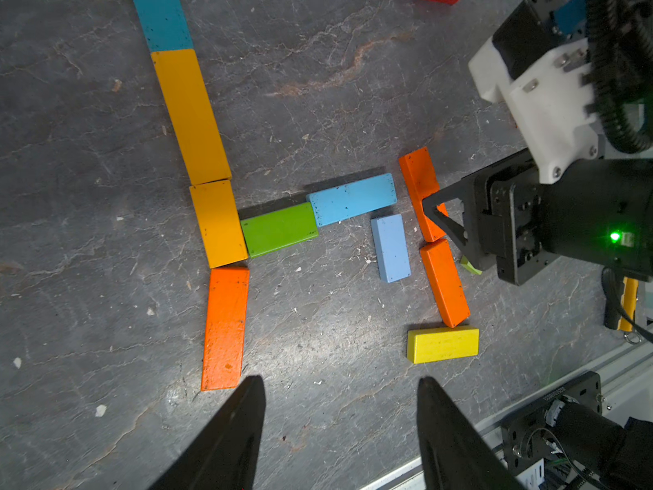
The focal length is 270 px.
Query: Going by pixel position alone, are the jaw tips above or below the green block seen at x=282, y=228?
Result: below
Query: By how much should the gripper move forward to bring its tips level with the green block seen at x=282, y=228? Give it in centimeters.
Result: 14.5 centimeters
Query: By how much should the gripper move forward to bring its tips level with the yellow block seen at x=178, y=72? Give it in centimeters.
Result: 16.5 centimeters
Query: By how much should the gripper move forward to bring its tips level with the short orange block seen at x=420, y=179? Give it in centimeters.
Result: 21.3 centimeters
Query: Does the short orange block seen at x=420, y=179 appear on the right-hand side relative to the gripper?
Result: yes
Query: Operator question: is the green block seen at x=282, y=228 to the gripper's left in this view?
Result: yes
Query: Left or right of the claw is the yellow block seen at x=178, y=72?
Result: left
